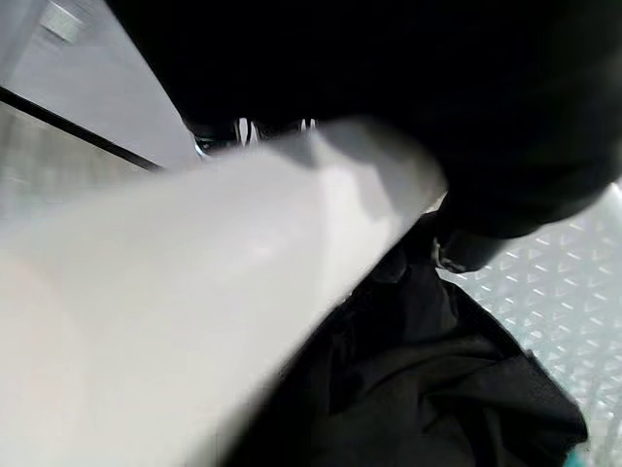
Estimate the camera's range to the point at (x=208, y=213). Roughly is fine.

0.06 m

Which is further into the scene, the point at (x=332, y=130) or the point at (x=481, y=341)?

the point at (x=481, y=341)

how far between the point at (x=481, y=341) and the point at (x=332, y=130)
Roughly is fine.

0.13 m

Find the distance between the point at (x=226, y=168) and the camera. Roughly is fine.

0.06 m

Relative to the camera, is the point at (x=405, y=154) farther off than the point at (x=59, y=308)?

yes

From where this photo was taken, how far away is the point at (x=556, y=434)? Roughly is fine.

0.14 m

